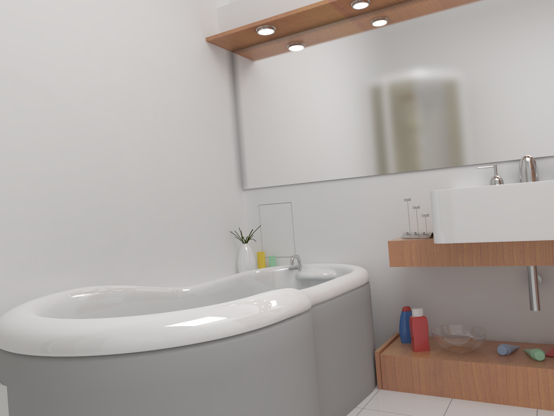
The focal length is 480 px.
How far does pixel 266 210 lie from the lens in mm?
3001

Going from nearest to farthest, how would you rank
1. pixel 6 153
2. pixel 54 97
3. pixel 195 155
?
pixel 6 153 < pixel 54 97 < pixel 195 155

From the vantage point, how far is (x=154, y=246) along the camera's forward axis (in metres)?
2.38

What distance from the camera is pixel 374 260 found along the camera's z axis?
8.73 feet

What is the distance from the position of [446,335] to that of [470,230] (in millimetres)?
728

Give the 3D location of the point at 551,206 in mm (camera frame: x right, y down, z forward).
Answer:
(998, -5, 1747)

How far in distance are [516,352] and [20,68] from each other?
2.40 m

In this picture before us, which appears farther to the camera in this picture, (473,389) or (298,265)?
(298,265)

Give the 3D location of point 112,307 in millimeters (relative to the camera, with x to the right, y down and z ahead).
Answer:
(-663, 401, 1937)

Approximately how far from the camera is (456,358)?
2.15m

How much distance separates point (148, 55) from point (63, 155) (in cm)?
76

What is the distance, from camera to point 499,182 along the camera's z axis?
7.35 ft

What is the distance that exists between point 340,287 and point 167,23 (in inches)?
65.5

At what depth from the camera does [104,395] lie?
3.76 feet

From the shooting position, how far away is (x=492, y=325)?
7.77 feet

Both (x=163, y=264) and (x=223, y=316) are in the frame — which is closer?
(x=223, y=316)

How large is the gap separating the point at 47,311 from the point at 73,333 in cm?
53

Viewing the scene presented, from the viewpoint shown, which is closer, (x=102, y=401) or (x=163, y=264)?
(x=102, y=401)

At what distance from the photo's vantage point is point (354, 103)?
2676mm

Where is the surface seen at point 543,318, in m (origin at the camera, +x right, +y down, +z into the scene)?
(1.25, 0.52, 2.26)

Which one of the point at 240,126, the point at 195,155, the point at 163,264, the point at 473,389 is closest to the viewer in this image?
the point at 473,389

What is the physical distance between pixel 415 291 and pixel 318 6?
5.16 feet

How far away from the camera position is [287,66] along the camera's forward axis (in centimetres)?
288
